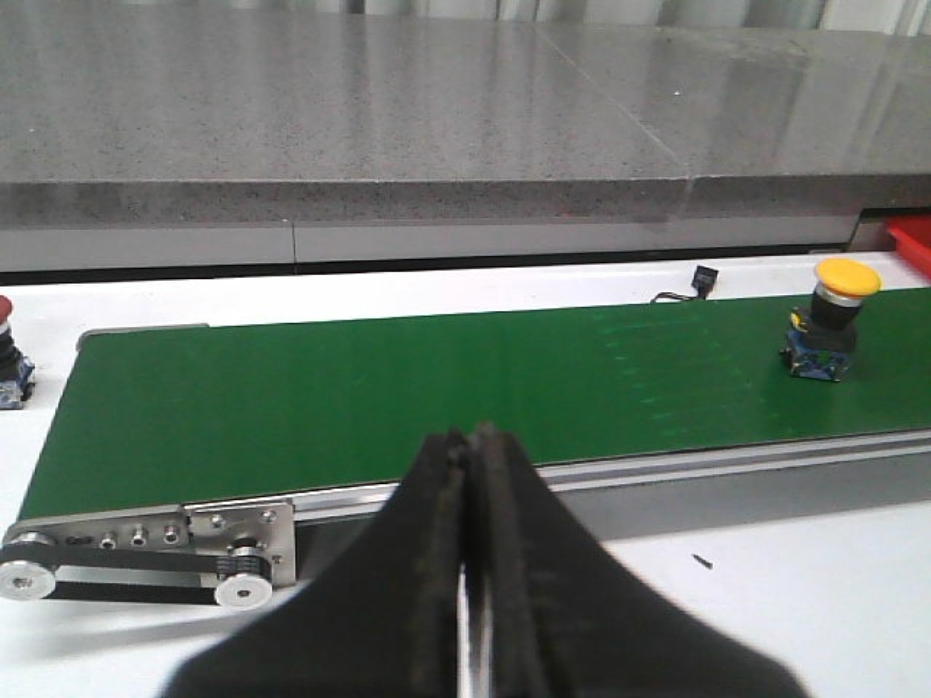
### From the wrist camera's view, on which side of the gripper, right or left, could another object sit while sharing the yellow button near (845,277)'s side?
right

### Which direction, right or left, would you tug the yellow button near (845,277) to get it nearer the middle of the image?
left

